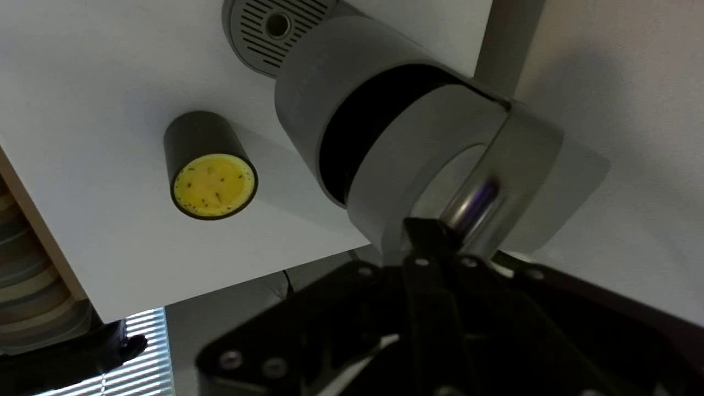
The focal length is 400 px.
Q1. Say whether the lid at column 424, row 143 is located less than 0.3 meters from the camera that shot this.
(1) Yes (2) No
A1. 1

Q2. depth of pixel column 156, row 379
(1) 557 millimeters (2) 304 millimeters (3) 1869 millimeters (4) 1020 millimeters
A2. 4

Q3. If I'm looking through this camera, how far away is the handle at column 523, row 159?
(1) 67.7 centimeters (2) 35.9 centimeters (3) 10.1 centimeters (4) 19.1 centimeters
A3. 4

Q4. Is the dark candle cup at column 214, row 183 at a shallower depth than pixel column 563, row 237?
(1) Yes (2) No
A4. 1

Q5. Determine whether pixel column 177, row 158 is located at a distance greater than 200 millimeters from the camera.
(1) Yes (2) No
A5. 1

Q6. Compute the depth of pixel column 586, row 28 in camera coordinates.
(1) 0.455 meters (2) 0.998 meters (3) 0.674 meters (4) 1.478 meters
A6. 3

